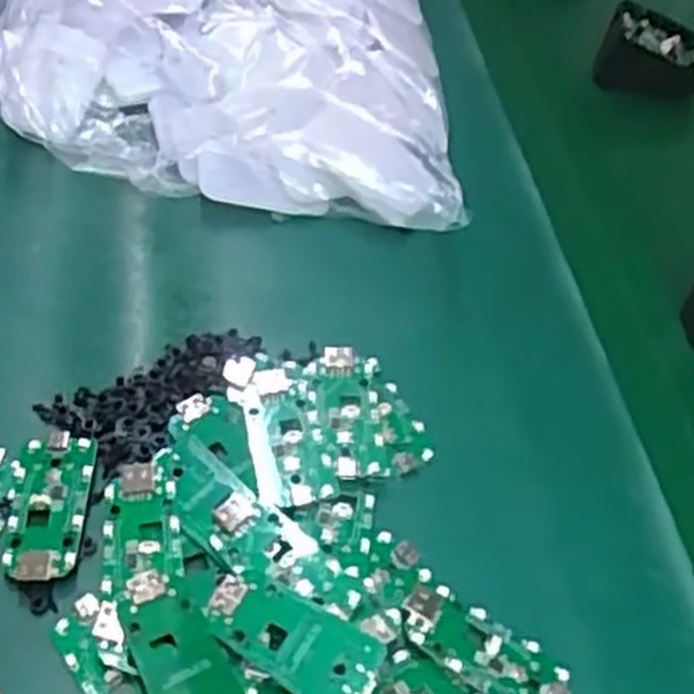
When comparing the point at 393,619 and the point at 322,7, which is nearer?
the point at 393,619

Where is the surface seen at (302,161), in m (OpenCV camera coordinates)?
(-0.022, -0.090, 0.452)

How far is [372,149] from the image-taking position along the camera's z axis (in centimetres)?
46.6

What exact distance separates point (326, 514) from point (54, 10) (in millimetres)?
318

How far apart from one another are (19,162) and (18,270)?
0.248 feet

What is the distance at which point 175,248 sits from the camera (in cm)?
46.1

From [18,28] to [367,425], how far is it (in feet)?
0.950

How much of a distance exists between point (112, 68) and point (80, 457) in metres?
0.253

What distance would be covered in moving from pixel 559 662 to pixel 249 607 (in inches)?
4.64

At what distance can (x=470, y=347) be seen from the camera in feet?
1.470

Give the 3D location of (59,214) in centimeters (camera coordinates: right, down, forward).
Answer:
(-14.7, -6.8, 46.4)

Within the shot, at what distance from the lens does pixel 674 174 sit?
43.61 inches

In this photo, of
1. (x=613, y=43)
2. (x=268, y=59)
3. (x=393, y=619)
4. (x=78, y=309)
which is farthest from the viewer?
(x=613, y=43)

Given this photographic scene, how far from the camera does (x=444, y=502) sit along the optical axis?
398 mm

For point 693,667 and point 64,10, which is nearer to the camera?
point 693,667

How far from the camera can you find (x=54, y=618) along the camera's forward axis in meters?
0.341

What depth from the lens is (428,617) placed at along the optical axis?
357mm

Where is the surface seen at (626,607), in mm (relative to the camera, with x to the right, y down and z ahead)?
(107, 101, 384)

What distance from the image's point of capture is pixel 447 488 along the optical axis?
40.4 centimetres

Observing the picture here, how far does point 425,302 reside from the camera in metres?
0.465

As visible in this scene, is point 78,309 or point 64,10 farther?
point 64,10

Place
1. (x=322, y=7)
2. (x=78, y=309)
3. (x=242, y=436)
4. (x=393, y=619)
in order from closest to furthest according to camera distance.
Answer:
(x=393, y=619)
(x=242, y=436)
(x=78, y=309)
(x=322, y=7)

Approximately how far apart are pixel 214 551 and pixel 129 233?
7.04 inches
